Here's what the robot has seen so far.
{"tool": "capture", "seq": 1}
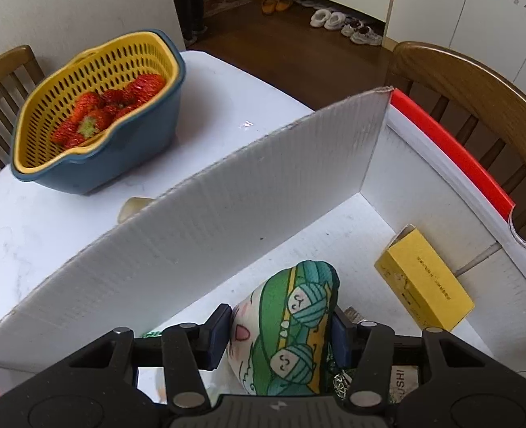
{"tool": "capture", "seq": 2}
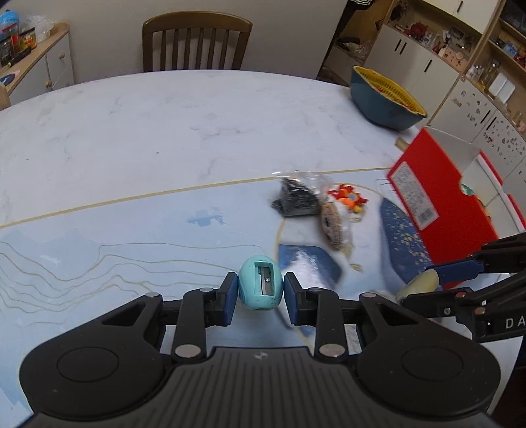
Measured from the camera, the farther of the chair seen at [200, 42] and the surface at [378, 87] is the chair seen at [200, 42].
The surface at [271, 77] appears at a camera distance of 45.6 centimetres.
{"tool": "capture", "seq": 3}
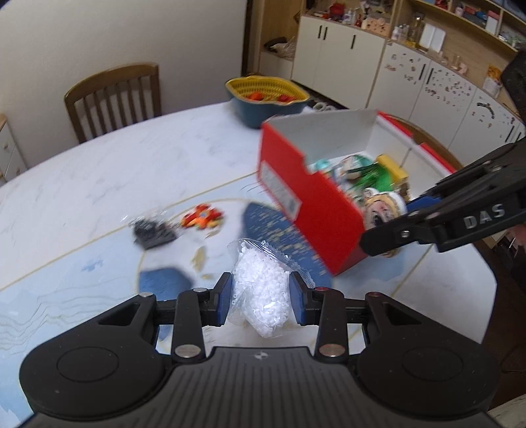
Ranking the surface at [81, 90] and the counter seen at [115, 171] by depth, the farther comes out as the surface at [81, 90].
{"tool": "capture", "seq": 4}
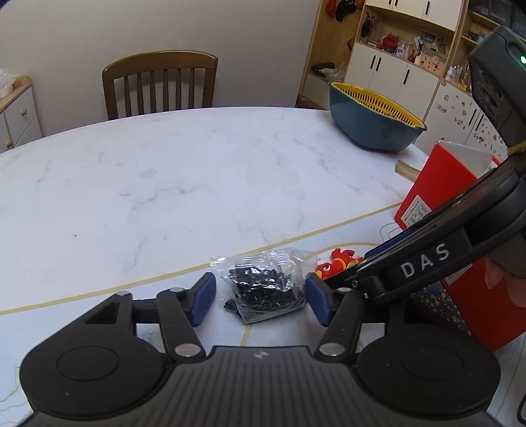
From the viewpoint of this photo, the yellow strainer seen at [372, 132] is 34.3 centimetres away.
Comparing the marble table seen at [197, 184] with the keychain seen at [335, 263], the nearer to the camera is the keychain.
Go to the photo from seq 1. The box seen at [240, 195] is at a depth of 14.8 centimetres.
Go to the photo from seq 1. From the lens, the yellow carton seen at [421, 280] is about 16.7 centimetres away.
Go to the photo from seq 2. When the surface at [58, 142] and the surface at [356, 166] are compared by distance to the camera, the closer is the surface at [58, 142].
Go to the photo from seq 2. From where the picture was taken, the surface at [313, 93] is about 45.8 centimetres away.
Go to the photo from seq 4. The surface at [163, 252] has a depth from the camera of 18.4 centimetres.
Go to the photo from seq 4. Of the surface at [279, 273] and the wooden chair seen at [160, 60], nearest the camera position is the surface at [279, 273].
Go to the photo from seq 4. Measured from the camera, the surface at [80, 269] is 15.6 centimetres away.
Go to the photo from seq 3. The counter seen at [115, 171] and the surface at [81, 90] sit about 72.1 centimetres from each other.
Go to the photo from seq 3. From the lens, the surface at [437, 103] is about 132.5 centimetres away.
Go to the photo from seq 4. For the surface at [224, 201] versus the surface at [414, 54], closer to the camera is the surface at [224, 201].
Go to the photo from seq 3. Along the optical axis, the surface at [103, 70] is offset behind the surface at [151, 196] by 39.9 centimetres.
